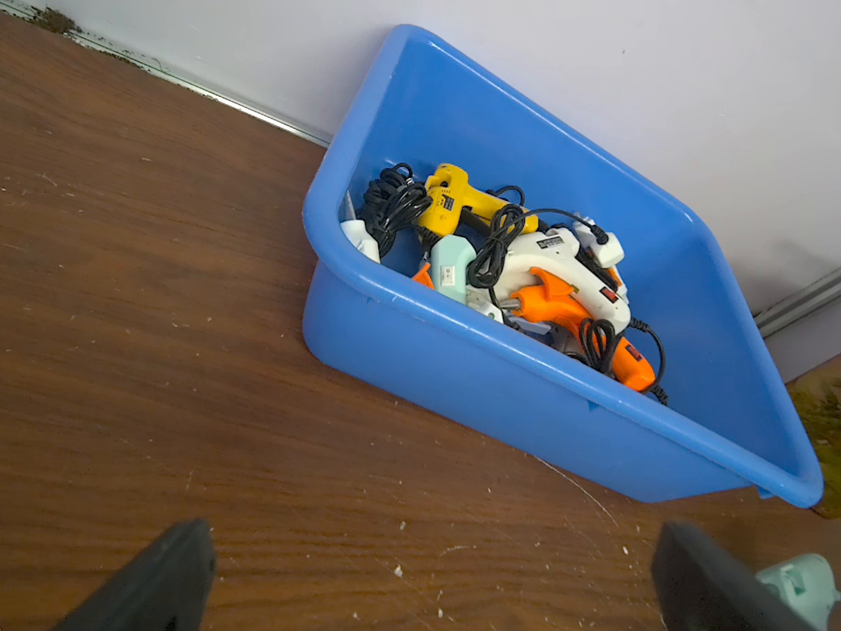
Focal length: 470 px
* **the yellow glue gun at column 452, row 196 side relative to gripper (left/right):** Right
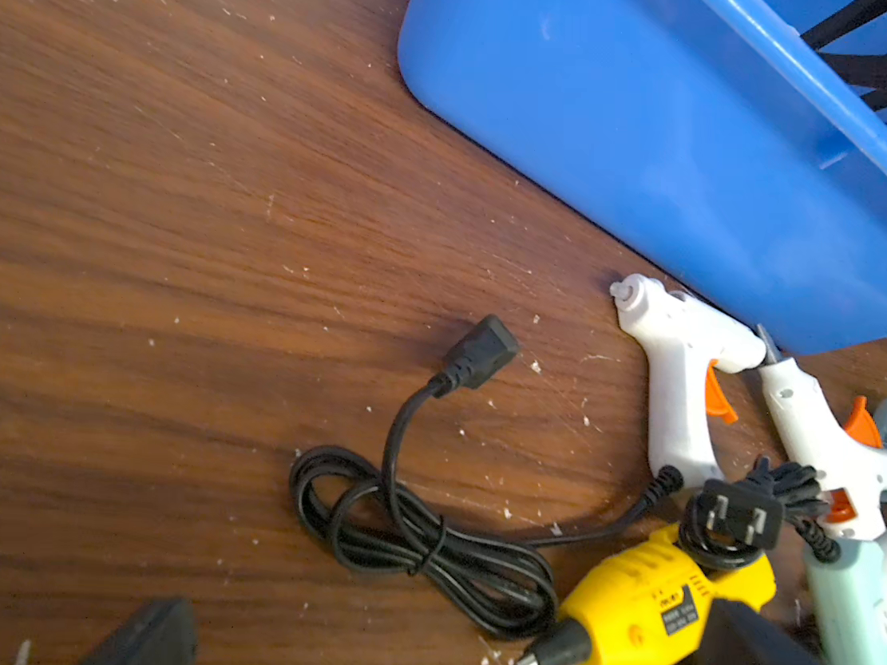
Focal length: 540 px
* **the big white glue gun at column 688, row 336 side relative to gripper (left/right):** Right
